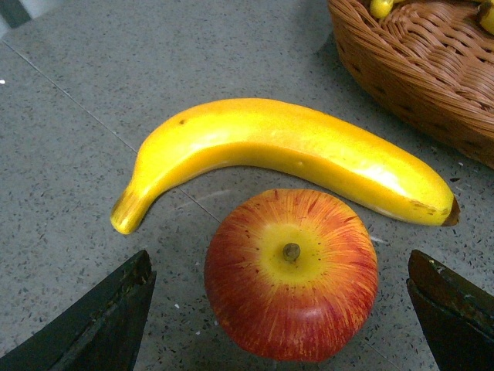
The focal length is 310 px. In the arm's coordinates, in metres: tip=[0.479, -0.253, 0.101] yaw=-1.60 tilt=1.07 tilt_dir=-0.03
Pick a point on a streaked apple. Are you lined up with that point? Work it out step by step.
Streaked apple: at (290, 274)
Going straight down, the gripper lands at: (272, 260)
Error right in the picture ≈ 0.005 m
Error up in the picture ≈ -0.005 m
Picture right, in the arm's axes = (cos(yaw), sin(yaw)) = (cos(-1.60), sin(-1.60)) = (-0.029, -1.000)
Picture up, in the arm's axes = (-sin(yaw), cos(yaw)) = (1.000, -0.029)
Move = error right × picture right + error up × picture up = 0.005 × (-0.029, -1.000) + (-0.005) × (1.000, -0.029) = (-0.005, -0.005) m
Target = tip + move = (0.479, -0.253) + (-0.005, -0.005) = (0.474, -0.258) m
Distance to move = √((-0.005)² + (-0.005)²) = 0.007 m
Lined up (within 0.02 m)? 0.007 < 0.02, so yes
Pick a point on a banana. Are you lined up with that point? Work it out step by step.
Banana: at (293, 159)
Going straight down, the gripper lands at: (272, 260)
Error right in the picture ≈ 0.018 m
Error up in the picture ≈ 0.073 m
Picture right, in the arm's axes = (cos(yaw), sin(yaw)) = (cos(-1.60), sin(-1.60)) = (-0.029, -1.000)
Picture up, in the arm's axes = (-sin(yaw), cos(yaw)) = (1.000, -0.029)
Move = error right × picture right + error up × picture up = 0.018 × (-0.029, -1.000) + 0.073 × (1.000, -0.029) = (0.072, -0.020) m
Target = tip + move = (0.479, -0.253) + (0.072, -0.020) = (0.551, -0.273) m
Distance to move = √(0.072² + (-0.020)²) = 0.075 m
Lined up (within 0.02 m)? 0.075 ≥ 0.02, so no
